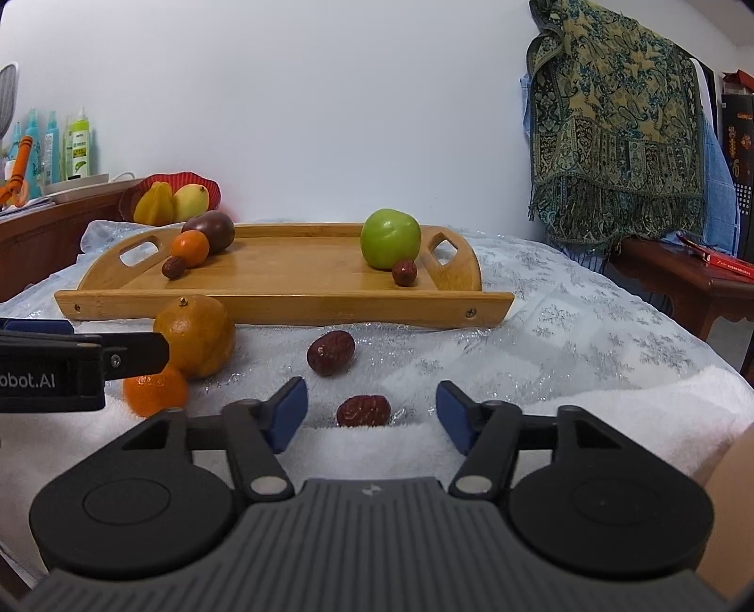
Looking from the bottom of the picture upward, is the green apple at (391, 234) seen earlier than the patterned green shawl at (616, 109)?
yes
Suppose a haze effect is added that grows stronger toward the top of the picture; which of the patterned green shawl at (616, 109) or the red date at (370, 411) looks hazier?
the patterned green shawl
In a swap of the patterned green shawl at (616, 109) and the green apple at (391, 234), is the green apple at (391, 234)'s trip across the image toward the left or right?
right
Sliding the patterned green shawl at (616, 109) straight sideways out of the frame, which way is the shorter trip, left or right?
right
